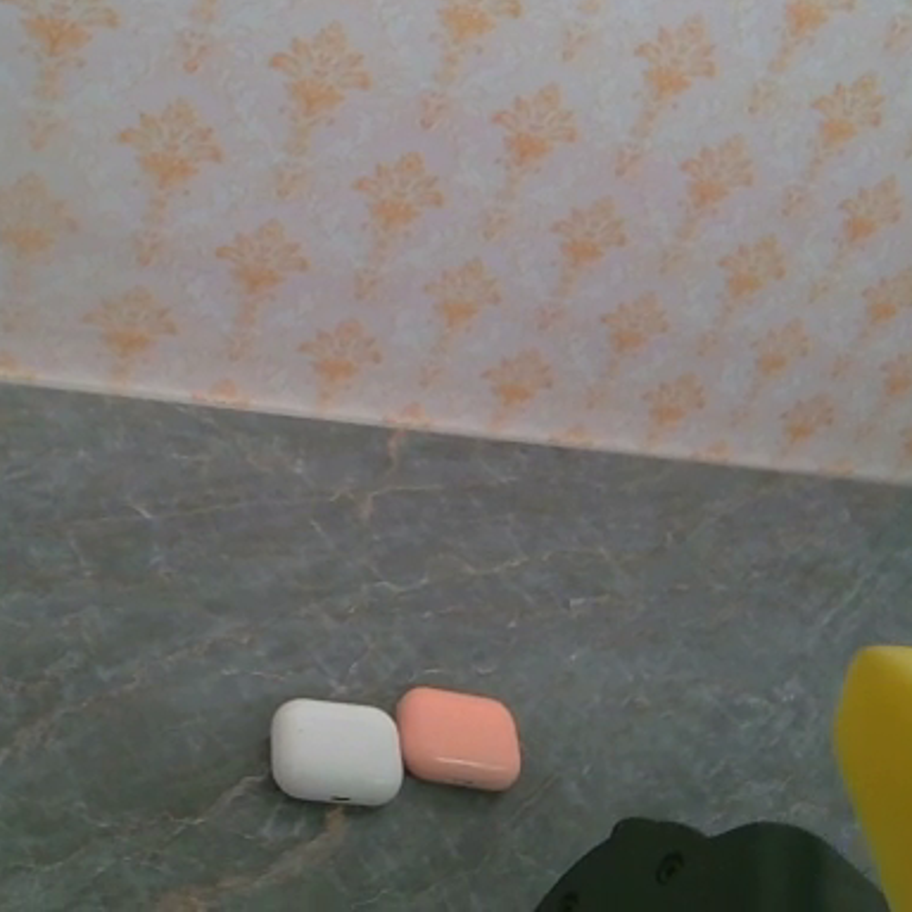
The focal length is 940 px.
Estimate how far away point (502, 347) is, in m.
0.677
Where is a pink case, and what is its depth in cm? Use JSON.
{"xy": [457, 737], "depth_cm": 43.5}
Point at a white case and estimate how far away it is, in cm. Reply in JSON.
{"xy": [336, 751], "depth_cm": 40.8}
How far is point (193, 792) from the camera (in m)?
0.393
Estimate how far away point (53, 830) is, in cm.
36.3
